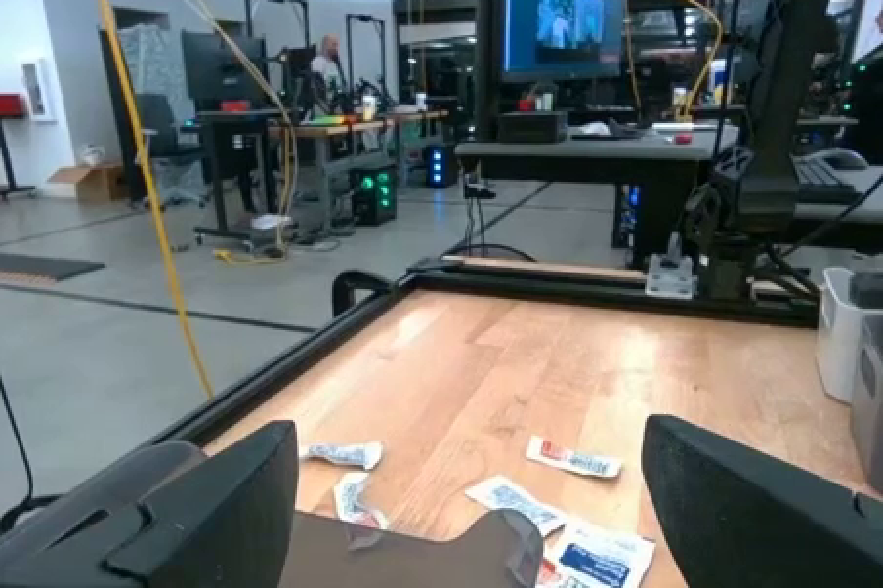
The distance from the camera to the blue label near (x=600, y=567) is 13.1 inches.
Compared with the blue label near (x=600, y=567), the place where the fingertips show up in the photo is higher.
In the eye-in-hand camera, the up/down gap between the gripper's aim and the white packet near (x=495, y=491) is 7.0 inches down.
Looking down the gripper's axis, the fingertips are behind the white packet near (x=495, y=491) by 9.7 inches.
